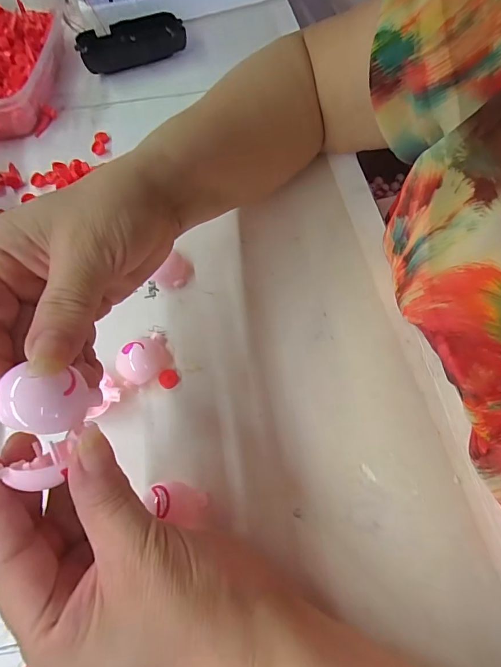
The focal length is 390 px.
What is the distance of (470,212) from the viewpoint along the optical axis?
0.222 meters

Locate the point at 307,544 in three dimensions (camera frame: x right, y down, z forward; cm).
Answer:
(3.2, 11.8, 22.2)

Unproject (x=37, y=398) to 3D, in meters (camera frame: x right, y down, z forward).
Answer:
(-0.081, 0.025, 0.152)

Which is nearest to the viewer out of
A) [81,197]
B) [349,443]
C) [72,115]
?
[81,197]

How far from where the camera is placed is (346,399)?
258mm

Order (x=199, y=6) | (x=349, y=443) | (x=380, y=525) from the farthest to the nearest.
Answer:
1. (x=199, y=6)
2. (x=349, y=443)
3. (x=380, y=525)

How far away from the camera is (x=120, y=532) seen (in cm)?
15.0

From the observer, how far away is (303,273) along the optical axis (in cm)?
30.0

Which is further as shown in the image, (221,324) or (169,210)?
(221,324)

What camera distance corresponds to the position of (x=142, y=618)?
14.3cm

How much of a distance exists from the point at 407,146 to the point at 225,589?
11.23 inches

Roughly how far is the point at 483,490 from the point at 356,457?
2.90 inches

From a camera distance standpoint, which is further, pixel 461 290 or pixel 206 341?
pixel 206 341

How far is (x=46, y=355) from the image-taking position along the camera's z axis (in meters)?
0.146

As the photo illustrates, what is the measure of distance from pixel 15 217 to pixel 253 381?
16.5 cm

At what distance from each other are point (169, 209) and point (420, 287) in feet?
0.520

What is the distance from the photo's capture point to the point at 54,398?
0.155 metres

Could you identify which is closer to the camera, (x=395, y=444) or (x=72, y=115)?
(x=395, y=444)

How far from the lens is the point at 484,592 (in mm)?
209

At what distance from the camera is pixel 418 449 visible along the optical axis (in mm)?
239

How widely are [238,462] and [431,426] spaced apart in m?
0.123

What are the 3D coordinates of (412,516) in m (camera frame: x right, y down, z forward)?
(0.093, 0.104, 0.225)

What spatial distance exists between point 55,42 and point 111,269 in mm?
374
